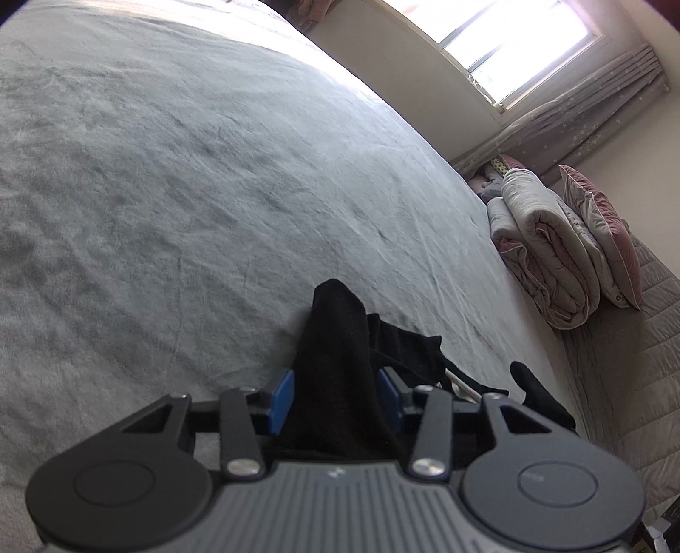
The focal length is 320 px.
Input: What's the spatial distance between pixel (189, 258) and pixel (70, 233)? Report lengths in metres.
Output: 0.083 metres
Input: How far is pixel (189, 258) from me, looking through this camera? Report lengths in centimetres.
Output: 19.0 centimetres
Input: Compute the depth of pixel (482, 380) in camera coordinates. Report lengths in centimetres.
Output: 39.0 centimetres
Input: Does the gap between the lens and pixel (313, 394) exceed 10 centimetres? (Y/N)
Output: Y
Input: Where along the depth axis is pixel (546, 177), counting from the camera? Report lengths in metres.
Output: 1.899 metres
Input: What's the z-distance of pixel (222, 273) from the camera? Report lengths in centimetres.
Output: 20.3 centimetres
